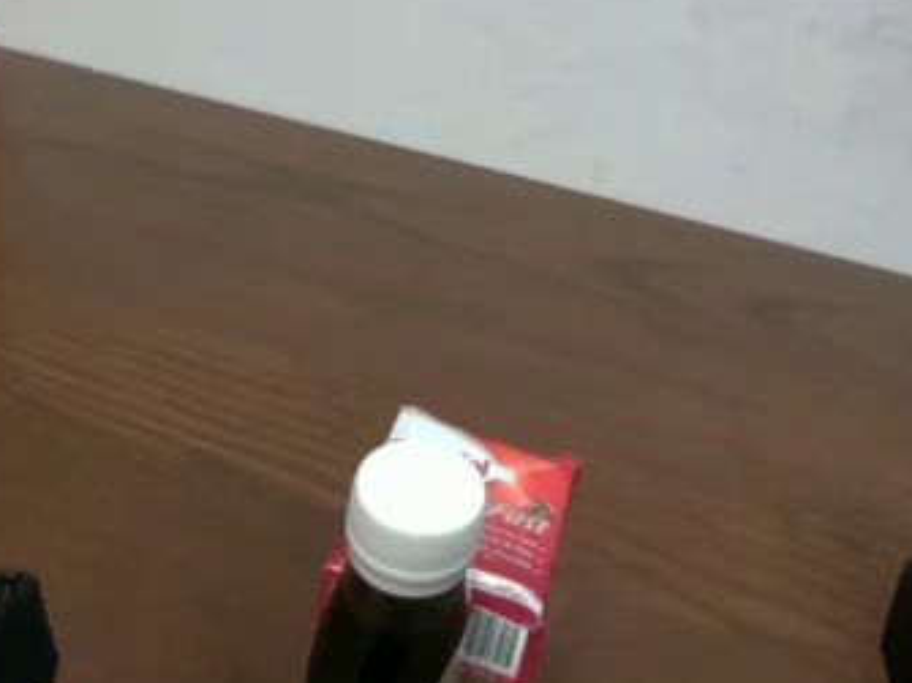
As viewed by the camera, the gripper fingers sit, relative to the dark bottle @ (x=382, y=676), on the right.
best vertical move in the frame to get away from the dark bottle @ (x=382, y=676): up
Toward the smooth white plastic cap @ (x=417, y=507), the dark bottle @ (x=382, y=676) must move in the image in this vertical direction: up.
